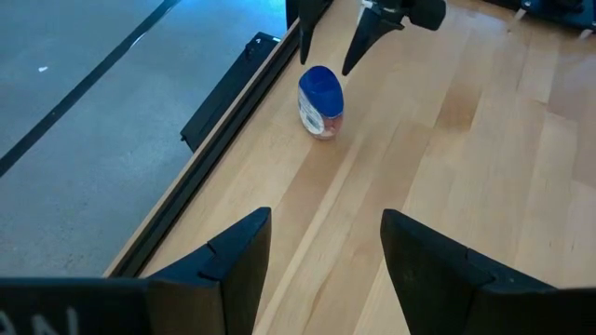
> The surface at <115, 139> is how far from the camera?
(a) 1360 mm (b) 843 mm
(a)
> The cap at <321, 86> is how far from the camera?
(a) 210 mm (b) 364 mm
(b)
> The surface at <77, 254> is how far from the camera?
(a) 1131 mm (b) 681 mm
(a)
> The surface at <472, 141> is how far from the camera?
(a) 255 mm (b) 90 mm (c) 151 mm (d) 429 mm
(d)
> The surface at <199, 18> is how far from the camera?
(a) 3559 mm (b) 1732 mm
(b)
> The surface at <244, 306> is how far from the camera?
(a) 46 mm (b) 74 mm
(b)
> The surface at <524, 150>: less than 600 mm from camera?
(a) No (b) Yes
(b)
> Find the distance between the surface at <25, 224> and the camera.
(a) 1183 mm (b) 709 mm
(a)
